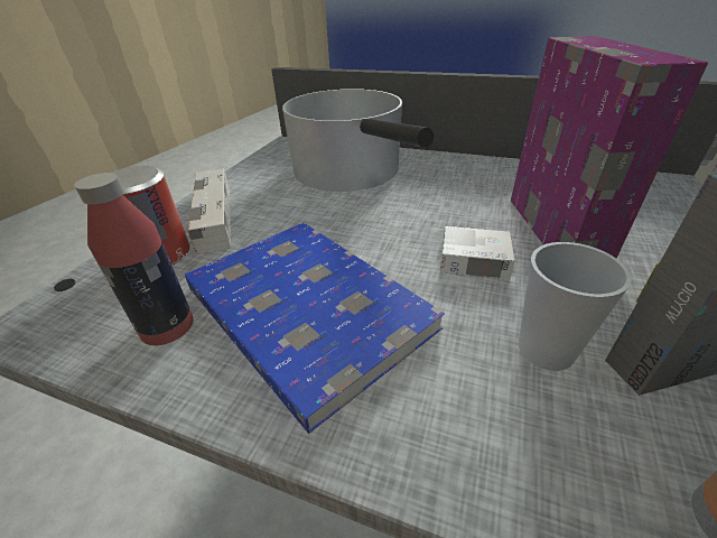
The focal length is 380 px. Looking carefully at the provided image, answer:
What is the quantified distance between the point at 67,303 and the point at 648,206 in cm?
77.7

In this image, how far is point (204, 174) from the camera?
61.5 centimetres

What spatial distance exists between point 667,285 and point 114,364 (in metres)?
0.467

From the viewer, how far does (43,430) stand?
3.902 ft

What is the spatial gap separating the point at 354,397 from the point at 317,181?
40.7cm

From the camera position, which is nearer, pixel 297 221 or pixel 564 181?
pixel 564 181

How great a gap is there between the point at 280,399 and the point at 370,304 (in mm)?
123

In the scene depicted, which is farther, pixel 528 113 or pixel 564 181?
pixel 528 113

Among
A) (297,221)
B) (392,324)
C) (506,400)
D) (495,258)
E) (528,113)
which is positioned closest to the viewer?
(506,400)

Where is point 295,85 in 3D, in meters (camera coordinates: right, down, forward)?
(-0.136, -0.393, 0.816)

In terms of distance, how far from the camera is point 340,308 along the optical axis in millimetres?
378

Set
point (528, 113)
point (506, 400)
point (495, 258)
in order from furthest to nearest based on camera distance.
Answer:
point (528, 113), point (495, 258), point (506, 400)

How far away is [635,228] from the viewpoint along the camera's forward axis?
0.514 m

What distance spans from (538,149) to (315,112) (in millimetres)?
416

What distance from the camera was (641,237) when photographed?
1.630 ft

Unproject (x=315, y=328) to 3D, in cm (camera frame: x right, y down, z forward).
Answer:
(-4.1, 5.6, 35.7)

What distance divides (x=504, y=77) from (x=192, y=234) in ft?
1.923

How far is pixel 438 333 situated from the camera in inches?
14.81

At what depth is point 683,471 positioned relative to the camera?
26.6 cm

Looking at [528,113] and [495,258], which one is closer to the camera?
[495,258]

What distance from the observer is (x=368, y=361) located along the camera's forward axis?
0.325m

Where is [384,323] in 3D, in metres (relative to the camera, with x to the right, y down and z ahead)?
(0.025, 0.051, 0.360)

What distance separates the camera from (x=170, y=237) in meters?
0.464
